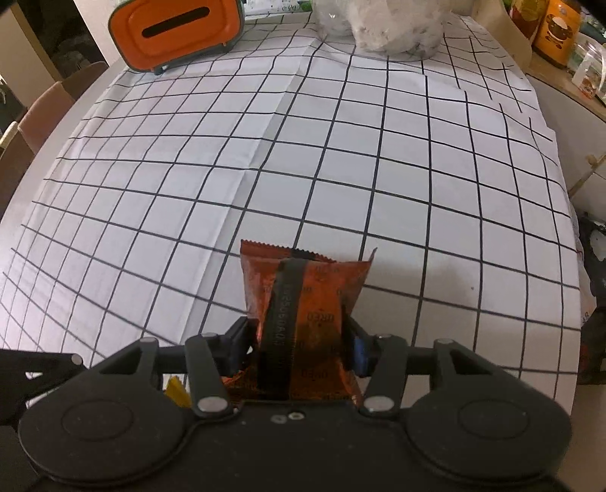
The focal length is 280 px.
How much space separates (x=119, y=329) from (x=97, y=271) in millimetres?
64

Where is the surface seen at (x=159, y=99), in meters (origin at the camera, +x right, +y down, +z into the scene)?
(-0.183, -0.210, 0.301)

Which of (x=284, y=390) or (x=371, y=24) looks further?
(x=371, y=24)

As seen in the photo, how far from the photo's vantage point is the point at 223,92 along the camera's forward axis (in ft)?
0.931

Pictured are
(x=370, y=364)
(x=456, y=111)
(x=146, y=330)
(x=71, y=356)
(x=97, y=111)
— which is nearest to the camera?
(x=370, y=364)

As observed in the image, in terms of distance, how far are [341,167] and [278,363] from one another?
0.172 m

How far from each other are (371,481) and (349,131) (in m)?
0.257

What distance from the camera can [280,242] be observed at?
20.3 cm

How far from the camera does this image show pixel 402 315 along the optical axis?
174 mm

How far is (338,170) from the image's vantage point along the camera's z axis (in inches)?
8.76

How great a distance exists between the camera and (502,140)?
0.721 feet

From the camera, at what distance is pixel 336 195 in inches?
8.41

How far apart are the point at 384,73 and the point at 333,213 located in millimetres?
211

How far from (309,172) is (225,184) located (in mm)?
71

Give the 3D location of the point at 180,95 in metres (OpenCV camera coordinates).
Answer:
(-0.150, -0.208, 0.296)

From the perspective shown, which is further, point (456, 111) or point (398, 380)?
point (456, 111)

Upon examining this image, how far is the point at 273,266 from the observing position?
0.135 meters

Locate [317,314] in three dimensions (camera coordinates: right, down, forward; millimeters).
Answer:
(8, 23, 113)

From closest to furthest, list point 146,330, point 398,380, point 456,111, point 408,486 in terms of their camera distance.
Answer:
point 408,486 < point 398,380 < point 146,330 < point 456,111

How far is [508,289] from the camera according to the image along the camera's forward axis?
0.556 feet

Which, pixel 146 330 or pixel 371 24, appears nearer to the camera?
pixel 146 330

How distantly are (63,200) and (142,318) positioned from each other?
0.709ft

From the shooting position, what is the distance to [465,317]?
6.60 inches
